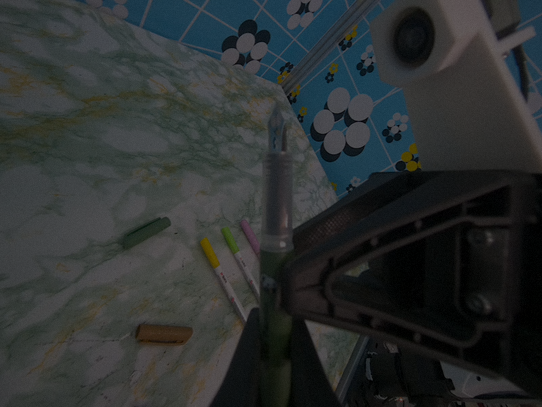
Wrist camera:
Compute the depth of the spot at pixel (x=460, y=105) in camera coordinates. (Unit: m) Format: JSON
{"answer_m": 0.094}
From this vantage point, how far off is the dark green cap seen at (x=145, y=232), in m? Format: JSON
{"answer_m": 0.276}
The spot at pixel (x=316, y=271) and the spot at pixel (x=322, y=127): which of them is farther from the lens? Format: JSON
{"answer": "spot at pixel (x=322, y=127)"}
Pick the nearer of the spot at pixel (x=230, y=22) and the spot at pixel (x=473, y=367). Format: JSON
{"answer": "spot at pixel (x=473, y=367)"}
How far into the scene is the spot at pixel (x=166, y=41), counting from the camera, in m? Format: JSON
{"answer_m": 0.458}
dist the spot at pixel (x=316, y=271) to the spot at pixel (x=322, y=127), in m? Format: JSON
{"answer_m": 0.773}
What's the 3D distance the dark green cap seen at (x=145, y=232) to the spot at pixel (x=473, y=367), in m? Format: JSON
{"answer_m": 0.294}
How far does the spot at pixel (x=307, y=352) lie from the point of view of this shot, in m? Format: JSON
{"answer_m": 0.072}
